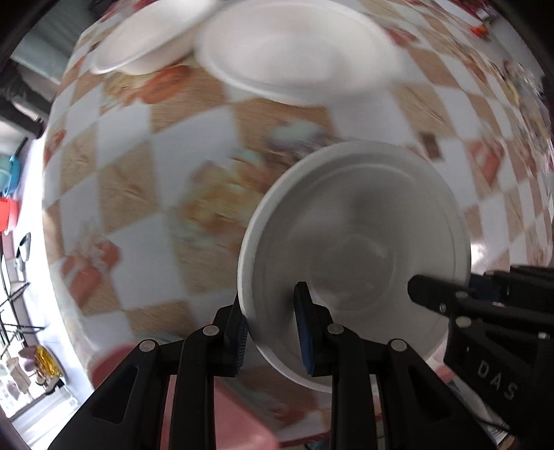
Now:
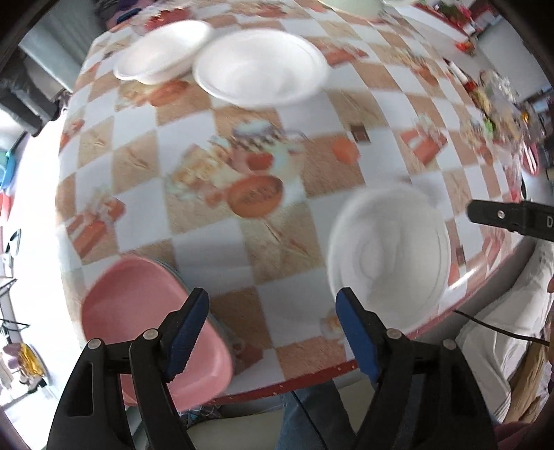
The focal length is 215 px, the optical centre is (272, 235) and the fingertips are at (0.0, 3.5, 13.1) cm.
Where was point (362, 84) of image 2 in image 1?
[423, 78]
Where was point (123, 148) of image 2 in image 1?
[109, 167]
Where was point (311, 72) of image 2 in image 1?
[373, 55]
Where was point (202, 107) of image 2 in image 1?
[215, 102]
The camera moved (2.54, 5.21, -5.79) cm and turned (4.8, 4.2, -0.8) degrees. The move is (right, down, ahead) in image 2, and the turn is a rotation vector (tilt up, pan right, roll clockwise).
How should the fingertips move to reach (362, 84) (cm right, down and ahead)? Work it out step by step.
In image 1: (423, 78)
Lens distortion: too large to triangulate
Depth ~ 20.9 cm
Right of the camera ~ 11.5 cm
Down from the camera ~ -19.4 cm
From the fingertips = (right, down, depth) - fingertips = (11.5, -19.4, 20.9) - (0.0, 3.5, 13.1) = (11.5, -22.9, 7.8) cm
Would closing now pinch that exact spot? no
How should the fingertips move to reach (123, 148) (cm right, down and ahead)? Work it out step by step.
In image 1: (109, 167)
Lens distortion: too large to triangulate
Depth ~ 18.7 cm
Right of the camera ~ -17.2 cm
Down from the camera ~ -10.0 cm
From the fingertips = (right, down, depth) - fingertips = (-17.2, -10.0, 18.7) - (0.0, 3.5, 13.1) = (-17.2, -13.5, 5.6) cm
Would closing now pinch that exact spot? no
